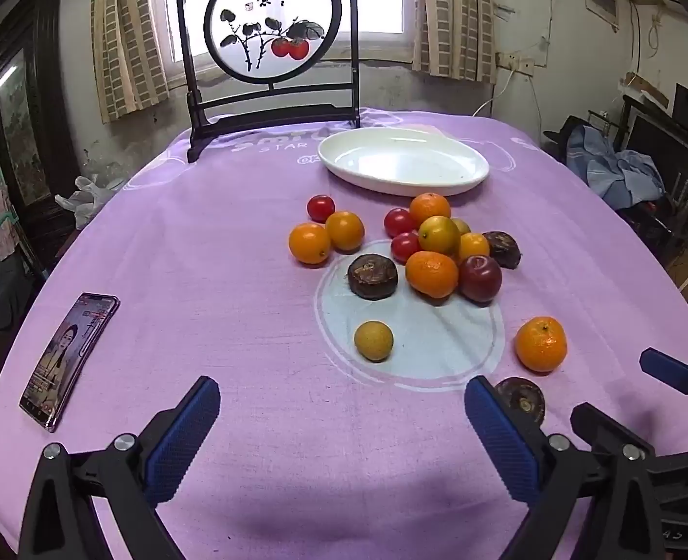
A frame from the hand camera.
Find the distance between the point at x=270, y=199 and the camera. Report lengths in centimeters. The point at x=270, y=199 lies at roughly 37.1 centimeters from the camera.
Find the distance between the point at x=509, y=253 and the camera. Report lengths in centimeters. The point at x=509, y=253 lies at roughly 25.9 centimeters from the camera.
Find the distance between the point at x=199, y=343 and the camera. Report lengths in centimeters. The point at x=199, y=343 lies at roughly 21.6 centimeters from the camera.
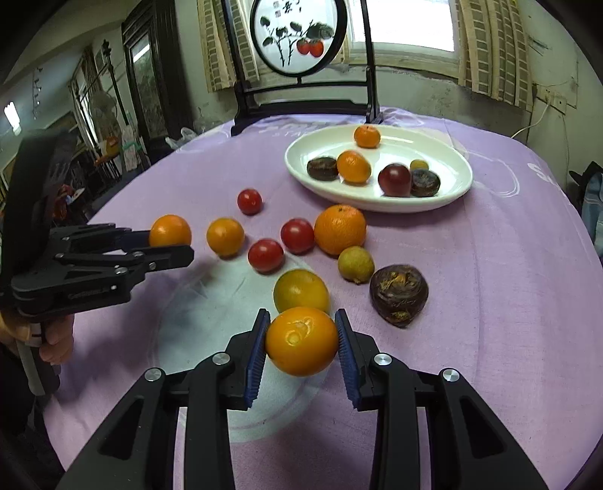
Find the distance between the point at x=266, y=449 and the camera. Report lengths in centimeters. The point at x=266, y=449 lies at roughly 10.5 centimeters from the camera.
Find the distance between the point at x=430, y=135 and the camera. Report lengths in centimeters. The point at x=430, y=135 lies at roughly 35.3 centimeters from the camera.
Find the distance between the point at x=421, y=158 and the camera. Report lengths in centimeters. The point at x=421, y=158 lies at roughly 30.0 centimeters from the camera.
